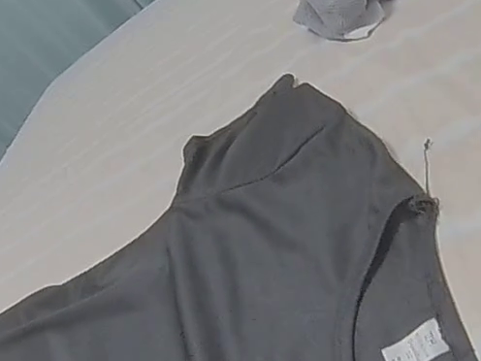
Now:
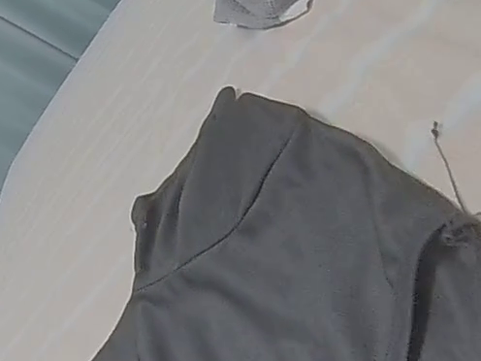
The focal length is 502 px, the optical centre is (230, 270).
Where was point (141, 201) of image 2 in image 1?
[194, 140]
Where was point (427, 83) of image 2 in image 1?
[432, 114]
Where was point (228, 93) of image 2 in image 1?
[288, 79]
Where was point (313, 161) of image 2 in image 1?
[340, 143]
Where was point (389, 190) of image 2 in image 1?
[385, 172]
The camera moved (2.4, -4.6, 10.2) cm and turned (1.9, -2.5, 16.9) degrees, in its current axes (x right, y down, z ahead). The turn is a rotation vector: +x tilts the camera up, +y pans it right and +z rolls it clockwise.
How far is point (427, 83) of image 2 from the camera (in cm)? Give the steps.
Same point in image 1: (432, 114)
Lens distortion: too large to triangulate
Depth ≈ 22.2 cm
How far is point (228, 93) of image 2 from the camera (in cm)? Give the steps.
Same point in image 1: (288, 79)
Lens distortion: too large to triangulate
Depth ≈ 36.6 cm
